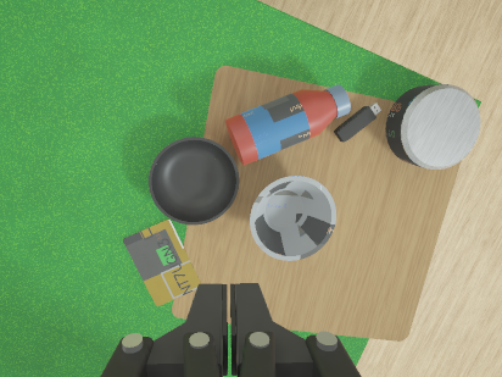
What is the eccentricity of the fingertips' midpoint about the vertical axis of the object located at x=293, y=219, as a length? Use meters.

0.104

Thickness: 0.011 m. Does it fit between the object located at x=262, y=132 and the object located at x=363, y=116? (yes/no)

yes

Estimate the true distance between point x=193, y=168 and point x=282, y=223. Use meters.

0.111

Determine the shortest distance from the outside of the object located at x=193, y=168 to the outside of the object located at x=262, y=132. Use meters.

0.006

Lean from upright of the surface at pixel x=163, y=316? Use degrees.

90

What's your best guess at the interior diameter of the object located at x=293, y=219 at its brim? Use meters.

0.077

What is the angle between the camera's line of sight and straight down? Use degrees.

19

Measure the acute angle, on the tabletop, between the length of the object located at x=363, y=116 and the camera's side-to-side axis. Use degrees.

37

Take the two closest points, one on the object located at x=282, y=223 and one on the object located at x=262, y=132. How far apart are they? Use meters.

0.025

